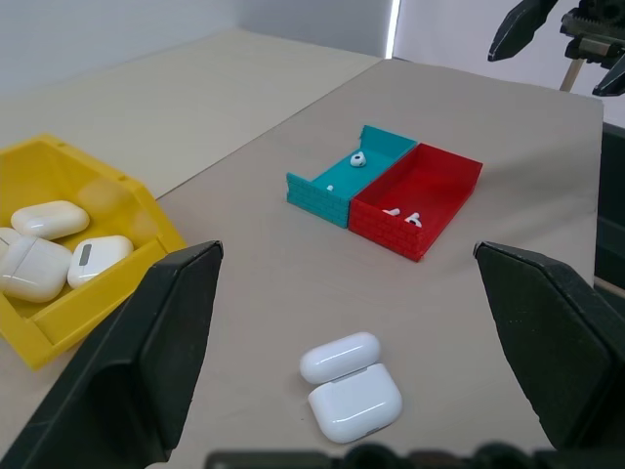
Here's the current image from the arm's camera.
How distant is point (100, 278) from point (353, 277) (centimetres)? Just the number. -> 17.6
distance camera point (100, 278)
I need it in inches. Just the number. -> 9.2
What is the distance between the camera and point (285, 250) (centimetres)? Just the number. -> 32.5
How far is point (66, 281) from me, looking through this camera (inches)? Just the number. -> 10.8
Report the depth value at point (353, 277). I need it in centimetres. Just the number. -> 30.1
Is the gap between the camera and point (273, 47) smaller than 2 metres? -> yep
